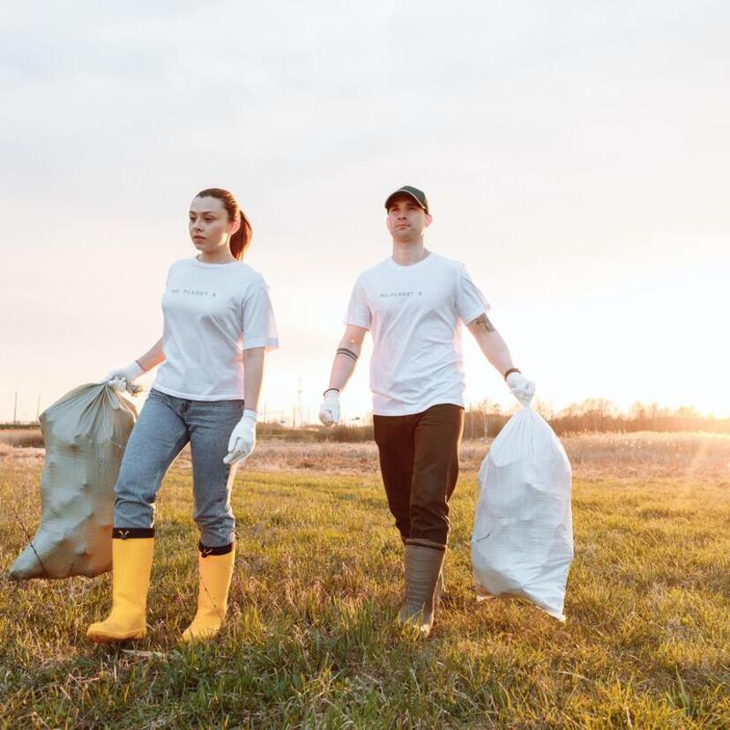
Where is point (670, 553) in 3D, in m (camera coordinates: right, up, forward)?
(2.47, -1.52, 5.75)

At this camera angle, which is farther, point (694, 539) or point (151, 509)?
point (694, 539)

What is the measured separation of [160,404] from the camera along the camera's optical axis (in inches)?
136

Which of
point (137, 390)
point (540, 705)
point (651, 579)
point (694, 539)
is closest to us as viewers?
point (540, 705)

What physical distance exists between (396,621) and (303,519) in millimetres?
3652

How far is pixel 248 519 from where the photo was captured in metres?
6.80

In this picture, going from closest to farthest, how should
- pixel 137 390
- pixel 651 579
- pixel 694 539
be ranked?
pixel 137 390, pixel 651 579, pixel 694 539

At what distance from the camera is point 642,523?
737cm

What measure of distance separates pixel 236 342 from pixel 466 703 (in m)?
1.92

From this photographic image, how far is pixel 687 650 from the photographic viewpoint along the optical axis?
10.7ft

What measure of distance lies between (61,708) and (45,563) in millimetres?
1166

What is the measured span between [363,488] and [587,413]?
141 feet

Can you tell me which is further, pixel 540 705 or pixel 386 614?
pixel 386 614

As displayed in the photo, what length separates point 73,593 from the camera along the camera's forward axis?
3801mm

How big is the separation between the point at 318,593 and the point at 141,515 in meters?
1.05

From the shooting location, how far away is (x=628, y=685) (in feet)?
8.76

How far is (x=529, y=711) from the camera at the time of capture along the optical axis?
2518 mm

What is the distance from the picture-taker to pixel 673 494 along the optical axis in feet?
35.5

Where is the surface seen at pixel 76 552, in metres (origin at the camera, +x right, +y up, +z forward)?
(-1.42, -0.92, 3.51)

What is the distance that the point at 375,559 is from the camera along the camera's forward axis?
4988 millimetres

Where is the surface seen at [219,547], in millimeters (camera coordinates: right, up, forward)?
(-718, -900, 3504)

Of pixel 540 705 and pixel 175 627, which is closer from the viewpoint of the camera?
pixel 540 705

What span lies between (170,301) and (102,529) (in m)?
1.19
